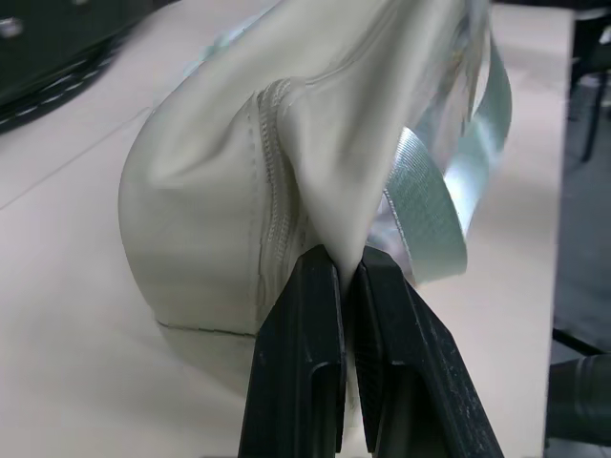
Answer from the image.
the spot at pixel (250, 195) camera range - 10.1 cm.
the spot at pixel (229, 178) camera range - 10.2 cm.
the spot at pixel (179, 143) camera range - 11.2 cm.
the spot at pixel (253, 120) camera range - 10.1 cm.
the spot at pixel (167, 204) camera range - 10.9 cm.
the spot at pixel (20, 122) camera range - 34.2 cm.
